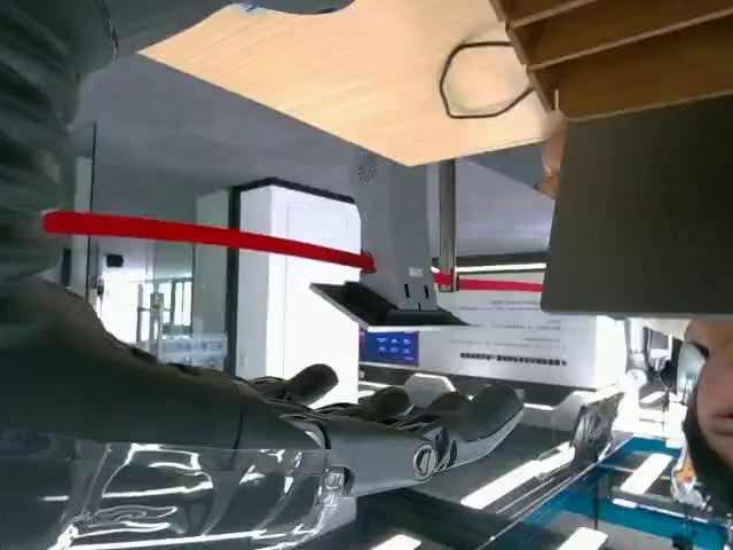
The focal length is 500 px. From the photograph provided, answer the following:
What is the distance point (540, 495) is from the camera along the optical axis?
396.1cm

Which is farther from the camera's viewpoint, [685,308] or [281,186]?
[281,186]

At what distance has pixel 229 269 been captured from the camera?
155.72 inches

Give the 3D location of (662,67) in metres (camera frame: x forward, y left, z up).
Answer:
(0.220, -0.137, 0.096)

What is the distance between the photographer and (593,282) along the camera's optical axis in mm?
278

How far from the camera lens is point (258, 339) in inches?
145.58

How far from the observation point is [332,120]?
635 millimetres

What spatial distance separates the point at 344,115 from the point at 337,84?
0.289 feet

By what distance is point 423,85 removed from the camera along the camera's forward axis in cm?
52.5

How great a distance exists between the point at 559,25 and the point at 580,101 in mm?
38

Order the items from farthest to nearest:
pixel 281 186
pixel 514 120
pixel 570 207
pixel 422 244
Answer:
pixel 281 186 → pixel 422 244 → pixel 514 120 → pixel 570 207

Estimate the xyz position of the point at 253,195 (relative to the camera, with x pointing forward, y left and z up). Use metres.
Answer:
(3.839, 0.851, 0.606)

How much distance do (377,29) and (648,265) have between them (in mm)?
293

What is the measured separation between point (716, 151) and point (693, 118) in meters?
0.03

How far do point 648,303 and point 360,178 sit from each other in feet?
5.03

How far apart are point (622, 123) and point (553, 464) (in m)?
4.81

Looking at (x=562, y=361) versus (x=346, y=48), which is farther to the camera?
(x=562, y=361)

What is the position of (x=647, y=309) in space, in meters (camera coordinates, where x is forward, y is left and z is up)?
(0.254, -0.150, -0.019)

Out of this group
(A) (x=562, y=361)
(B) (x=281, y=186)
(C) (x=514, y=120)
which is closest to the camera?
(C) (x=514, y=120)

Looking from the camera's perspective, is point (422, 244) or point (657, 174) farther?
point (422, 244)

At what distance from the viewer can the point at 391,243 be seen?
159.4 cm

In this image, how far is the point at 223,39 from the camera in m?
0.44

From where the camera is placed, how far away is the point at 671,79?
8.55 inches
